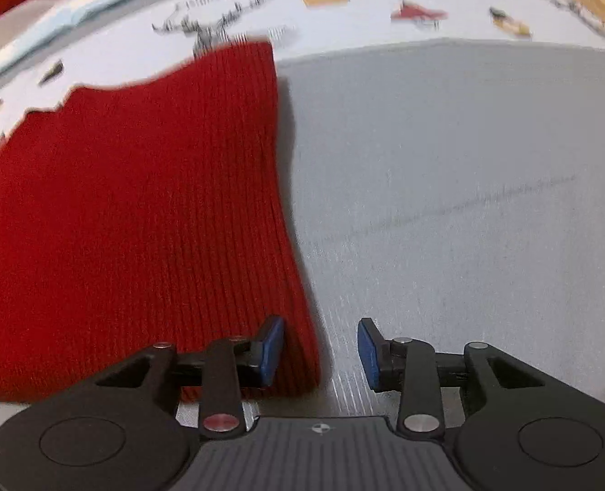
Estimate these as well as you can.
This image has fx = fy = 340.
Q1. The point at (x=395, y=356) and the point at (x=269, y=395): which is further from the camera?
A1. point at (x=269, y=395)

Q2. What distance is the point at (x=102, y=106) from the camera at in centimetres? Digits only.
A2. 26.7

Q3. Compared with the point at (x=301, y=55), is the point at (x=57, y=345) closer to the camera?
A3. yes

Q4. quick q: the point at (x=454, y=468) farther from cam than the point at (x=38, y=255)?
A4. no

Q5. What is the Euclidean distance between the point at (x=57, y=345) and the point at (x=301, y=55) in centimetres? Digits only.
A5. 33.0

